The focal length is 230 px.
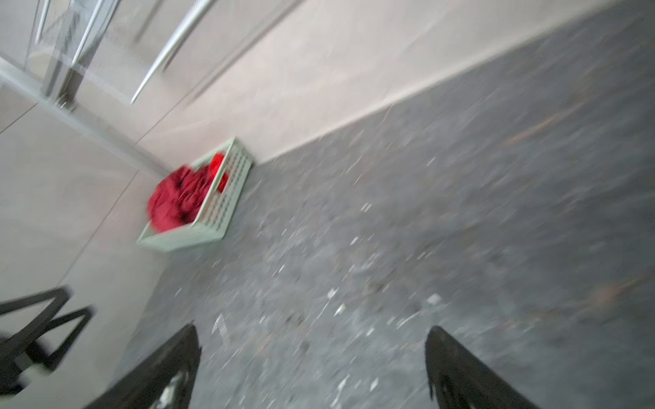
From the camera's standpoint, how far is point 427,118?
36.7cm

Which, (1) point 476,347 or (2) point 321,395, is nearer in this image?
(1) point 476,347

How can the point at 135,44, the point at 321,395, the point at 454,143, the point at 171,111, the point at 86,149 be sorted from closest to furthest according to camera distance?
the point at 321,395, the point at 454,143, the point at 135,44, the point at 171,111, the point at 86,149

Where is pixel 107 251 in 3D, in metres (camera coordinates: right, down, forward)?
(-0.571, 0.123, 0.634)

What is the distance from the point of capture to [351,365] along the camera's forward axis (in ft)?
0.827

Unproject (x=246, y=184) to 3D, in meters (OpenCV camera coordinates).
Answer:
(-0.186, -0.050, 0.625)

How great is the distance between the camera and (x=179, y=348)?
80 mm

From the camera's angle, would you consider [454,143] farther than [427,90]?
No

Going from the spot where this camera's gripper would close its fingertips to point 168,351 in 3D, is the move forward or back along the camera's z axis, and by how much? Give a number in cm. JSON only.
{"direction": "back", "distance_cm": 1.8}

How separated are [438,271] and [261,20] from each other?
0.442m

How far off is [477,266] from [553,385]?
0.299 feet

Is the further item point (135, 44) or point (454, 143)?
point (135, 44)

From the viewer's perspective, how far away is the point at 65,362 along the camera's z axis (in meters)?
0.532

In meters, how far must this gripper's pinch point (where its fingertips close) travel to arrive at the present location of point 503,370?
0.194

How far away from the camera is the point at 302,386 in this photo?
0.890 feet

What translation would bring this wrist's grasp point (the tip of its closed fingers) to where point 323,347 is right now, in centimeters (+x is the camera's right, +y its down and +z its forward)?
(1.2, 11.4, 18.5)

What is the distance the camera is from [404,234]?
291mm

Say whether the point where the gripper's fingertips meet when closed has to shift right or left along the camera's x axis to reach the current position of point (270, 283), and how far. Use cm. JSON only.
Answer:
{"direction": "left", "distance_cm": 7.2}

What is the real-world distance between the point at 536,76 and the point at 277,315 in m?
0.464

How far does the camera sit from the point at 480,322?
0.682 feet

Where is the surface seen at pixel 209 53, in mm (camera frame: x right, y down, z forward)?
(-203, -274, 443)

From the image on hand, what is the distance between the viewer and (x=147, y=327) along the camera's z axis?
55.1 cm

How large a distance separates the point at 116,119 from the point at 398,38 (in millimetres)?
732

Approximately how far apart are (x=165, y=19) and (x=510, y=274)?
0.610 meters

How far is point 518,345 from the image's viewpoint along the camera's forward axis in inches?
7.38

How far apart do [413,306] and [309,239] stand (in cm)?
18.6

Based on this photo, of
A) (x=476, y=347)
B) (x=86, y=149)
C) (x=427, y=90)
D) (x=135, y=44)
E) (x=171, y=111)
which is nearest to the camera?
(x=476, y=347)
